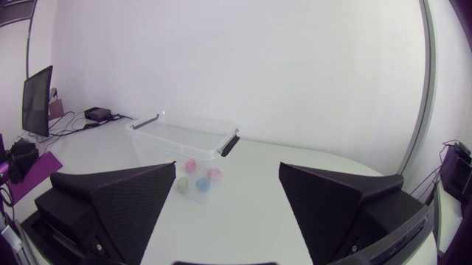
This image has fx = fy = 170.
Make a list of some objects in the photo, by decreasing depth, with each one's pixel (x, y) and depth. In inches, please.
small black box: [96, 114], 33.2 in
blue cube: [203, 184], 14.6 in
clear plastic storage box: [155, 138], 13.9 in
pink cube: [190, 165], 13.6 in

